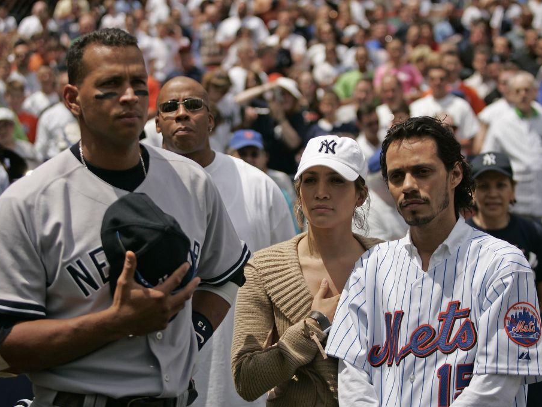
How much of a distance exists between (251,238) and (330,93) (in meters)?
5.99

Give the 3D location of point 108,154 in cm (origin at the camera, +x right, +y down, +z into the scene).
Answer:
(-53, -16, 245)

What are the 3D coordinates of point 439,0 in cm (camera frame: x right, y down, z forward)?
(411, -496, 1845)

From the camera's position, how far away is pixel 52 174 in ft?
7.77

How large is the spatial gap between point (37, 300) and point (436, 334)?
136 centimetres

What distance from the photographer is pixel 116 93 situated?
240 cm

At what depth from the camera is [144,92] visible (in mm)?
2477

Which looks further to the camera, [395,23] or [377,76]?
[395,23]

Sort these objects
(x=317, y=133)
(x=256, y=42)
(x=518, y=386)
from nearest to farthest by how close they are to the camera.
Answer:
(x=518, y=386), (x=317, y=133), (x=256, y=42)

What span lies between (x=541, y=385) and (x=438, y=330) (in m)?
2.00

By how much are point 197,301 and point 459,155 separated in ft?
3.96

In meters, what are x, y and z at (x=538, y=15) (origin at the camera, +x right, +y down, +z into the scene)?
(5.29, -3.72, 14.97)

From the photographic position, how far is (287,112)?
30.7 feet

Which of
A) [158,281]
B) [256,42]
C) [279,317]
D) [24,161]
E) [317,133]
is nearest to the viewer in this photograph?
[158,281]

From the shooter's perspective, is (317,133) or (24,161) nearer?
(24,161)

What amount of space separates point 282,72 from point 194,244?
30.9 feet

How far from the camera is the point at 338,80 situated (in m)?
11.9

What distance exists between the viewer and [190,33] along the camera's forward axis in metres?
15.4

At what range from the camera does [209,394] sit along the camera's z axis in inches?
147

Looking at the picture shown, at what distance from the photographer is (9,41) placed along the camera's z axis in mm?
14311

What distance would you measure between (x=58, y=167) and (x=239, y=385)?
49.0 inches

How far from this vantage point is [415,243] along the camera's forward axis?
2.93m

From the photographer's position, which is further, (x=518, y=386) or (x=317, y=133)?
(x=317, y=133)
